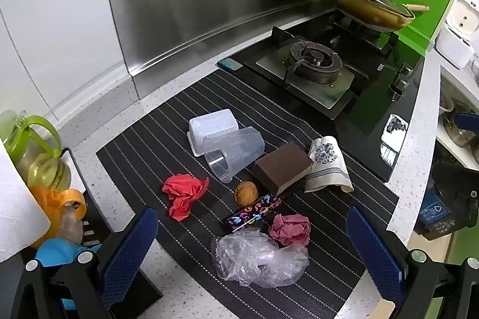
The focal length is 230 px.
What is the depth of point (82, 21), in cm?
21.8
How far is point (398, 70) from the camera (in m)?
0.56
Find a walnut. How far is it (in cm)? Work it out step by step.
Pixel: (246, 193)
Endpoints: (241, 181), (250, 204)
Apparent size = sqrt((250 - 241)**2 + (204 - 181)**2) = 25 px
Actual size ~ 3.3 cm
Distance from the camera = focal length * actual size / apparent size = 230 * 3.3 / 25 = 30.4 cm
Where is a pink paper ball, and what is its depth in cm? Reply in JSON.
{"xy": [290, 228], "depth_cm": 24.5}
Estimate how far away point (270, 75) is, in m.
0.45
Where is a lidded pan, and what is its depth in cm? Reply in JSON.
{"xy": [367, 0], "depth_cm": 46.5}
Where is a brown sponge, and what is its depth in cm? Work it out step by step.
Pixel: (281, 167)
Endpoints: (271, 152), (294, 183)
Apparent size = sqrt((294 - 271)**2 + (183 - 152)**2) = 39 px
Actual size ~ 5.2 cm
Distance from the camera = focal length * actual size / apparent size = 230 * 5.2 / 39 = 30.7 cm
